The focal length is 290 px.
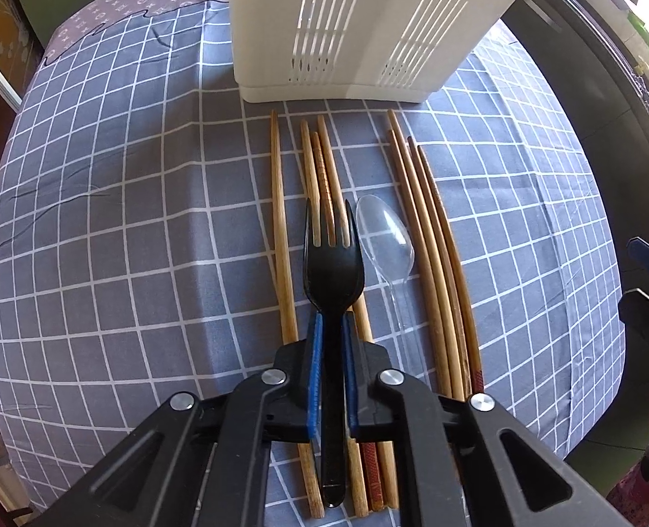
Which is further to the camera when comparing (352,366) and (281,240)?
(281,240)

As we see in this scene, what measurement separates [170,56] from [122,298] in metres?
0.173

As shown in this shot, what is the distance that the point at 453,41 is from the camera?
4.47 inches

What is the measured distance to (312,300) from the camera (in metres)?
0.127

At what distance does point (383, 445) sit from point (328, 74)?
208 millimetres

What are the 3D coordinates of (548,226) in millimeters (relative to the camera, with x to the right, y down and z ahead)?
(183, -28, 186)

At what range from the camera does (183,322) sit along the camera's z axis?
0.131m

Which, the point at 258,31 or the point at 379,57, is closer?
the point at 258,31

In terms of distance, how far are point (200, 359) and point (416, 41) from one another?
0.648 ft

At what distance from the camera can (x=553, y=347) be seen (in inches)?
6.74

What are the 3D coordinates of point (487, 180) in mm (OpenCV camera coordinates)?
(117, -58, 181)

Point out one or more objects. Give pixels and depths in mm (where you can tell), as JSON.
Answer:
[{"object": "black plastic fork", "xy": [333, 266], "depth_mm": 129}, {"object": "blue-grey checked tablecloth", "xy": [119, 224], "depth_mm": 131}, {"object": "clear plastic spoon", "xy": [388, 238]}]

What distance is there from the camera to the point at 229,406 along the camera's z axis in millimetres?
68

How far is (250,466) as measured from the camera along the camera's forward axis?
1.95 inches

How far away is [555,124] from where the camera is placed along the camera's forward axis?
8.81 inches

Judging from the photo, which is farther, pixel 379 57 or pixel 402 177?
pixel 402 177

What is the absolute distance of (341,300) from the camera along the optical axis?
0.409ft

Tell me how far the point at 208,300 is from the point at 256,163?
0.077m
